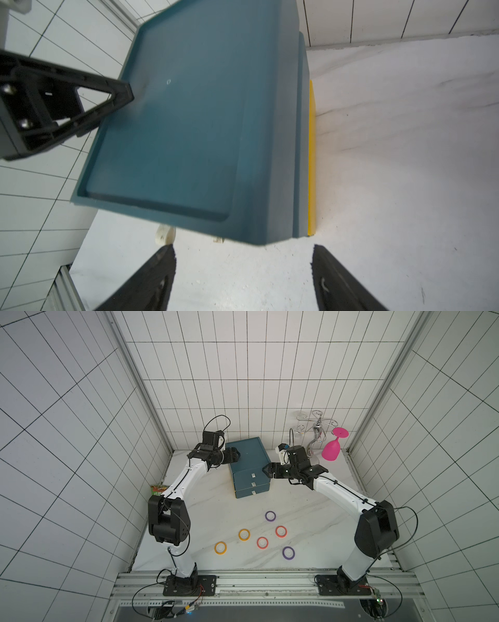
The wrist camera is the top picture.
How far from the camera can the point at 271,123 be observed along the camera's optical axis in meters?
0.09

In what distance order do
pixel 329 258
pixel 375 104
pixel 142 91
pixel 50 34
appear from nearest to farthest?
1. pixel 329 258
2. pixel 142 91
3. pixel 375 104
4. pixel 50 34

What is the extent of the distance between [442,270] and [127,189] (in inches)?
12.79

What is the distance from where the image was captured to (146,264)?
76 mm

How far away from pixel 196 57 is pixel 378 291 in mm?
310

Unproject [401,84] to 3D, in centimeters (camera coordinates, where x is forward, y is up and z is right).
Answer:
(26.9, 10.3, 24.4)

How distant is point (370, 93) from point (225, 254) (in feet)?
1.16

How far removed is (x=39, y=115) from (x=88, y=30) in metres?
0.55

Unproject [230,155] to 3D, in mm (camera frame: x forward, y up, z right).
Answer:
(97, 0, -7)

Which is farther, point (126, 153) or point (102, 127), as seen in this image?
point (102, 127)

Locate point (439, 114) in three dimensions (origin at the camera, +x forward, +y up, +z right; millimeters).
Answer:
(236, 52, 266)

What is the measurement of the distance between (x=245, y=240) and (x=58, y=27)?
68.2 cm

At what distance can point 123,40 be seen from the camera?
0.56 meters

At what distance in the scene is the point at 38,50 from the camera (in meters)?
0.42

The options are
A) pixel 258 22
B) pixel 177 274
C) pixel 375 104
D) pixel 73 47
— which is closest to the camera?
pixel 258 22

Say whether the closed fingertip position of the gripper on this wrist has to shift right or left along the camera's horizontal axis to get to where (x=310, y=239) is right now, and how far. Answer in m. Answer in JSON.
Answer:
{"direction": "right", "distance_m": 0.099}

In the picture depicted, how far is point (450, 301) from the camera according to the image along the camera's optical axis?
183 mm

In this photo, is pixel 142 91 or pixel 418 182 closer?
pixel 142 91

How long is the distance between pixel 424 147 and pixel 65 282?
882mm

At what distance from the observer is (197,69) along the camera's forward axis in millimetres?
138

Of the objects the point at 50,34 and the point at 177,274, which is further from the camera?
the point at 50,34

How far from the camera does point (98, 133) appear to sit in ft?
0.56

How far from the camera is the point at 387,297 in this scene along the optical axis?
8.02 inches

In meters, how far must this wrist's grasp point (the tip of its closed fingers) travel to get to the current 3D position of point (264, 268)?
0.21

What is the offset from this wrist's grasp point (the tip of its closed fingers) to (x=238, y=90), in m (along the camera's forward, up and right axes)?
(0.014, 0.089, -0.003)

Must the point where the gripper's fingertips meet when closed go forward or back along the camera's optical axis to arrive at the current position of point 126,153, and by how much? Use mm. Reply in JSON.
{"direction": "forward", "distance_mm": 51}

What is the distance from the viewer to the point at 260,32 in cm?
11.2
